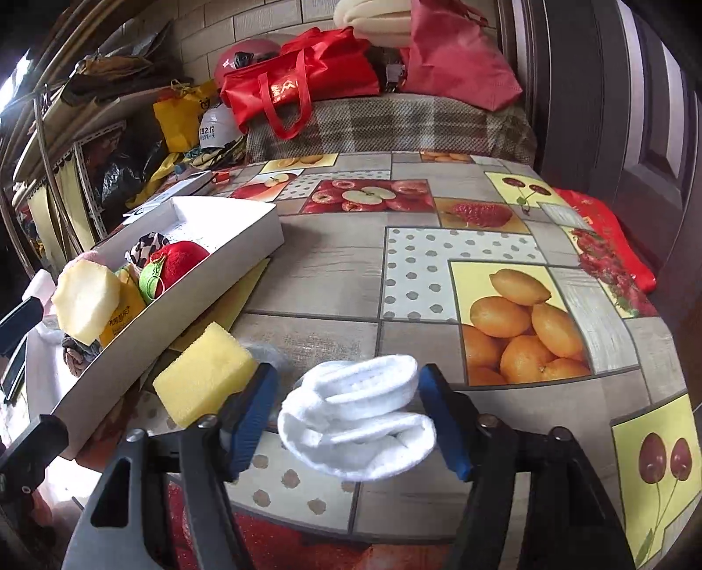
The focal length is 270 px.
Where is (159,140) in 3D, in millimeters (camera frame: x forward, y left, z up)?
(678, 685, 567)

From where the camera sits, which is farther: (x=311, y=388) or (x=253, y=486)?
(x=253, y=486)

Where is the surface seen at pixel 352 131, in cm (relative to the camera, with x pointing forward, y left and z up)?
(55.8, -1.1, 39.2)

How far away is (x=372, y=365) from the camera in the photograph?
66 millimetres

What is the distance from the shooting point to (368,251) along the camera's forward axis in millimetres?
239

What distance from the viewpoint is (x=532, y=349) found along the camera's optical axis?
0.15 metres

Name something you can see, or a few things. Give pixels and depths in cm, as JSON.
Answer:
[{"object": "yellow sponge", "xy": [204, 373], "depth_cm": 12.4}, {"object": "rolled white sock", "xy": [358, 425], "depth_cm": 6.3}, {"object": "checked bench", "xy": [386, 123], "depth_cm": 52.7}]

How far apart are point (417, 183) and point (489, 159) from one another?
0.21m

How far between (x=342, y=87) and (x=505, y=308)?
60.6 cm

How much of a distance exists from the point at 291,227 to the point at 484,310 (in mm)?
212

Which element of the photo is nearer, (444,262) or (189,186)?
(444,262)

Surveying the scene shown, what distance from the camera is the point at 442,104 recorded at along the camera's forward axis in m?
0.45

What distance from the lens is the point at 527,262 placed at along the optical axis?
20.7 centimetres

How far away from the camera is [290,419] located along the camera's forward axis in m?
0.06

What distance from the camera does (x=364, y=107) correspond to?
0.51 metres

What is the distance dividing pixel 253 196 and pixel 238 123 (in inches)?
15.08

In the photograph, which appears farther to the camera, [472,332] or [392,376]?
[472,332]

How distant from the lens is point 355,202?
317 millimetres
